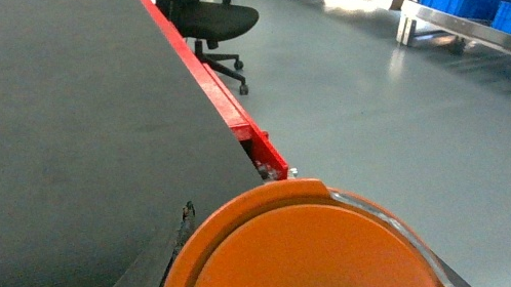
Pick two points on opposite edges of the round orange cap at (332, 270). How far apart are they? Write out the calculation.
Physical span ≈ 4.4 cm
Opposite edges: (170, 270), (443, 270)
Apparent span = 443 - 170 = 273 px
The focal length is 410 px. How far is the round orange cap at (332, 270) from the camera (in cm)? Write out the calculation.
Distance = focal length * physical span / apparent span = 410 * 4.4 / 273 = 6.6 cm
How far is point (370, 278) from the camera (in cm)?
6.6
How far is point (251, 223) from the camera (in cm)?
6.8
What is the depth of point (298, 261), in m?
0.065
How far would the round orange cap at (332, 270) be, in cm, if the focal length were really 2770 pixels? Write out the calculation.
Distance = focal length * physical span / apparent span = 2770 * 4.4 / 273 = 44.6 cm
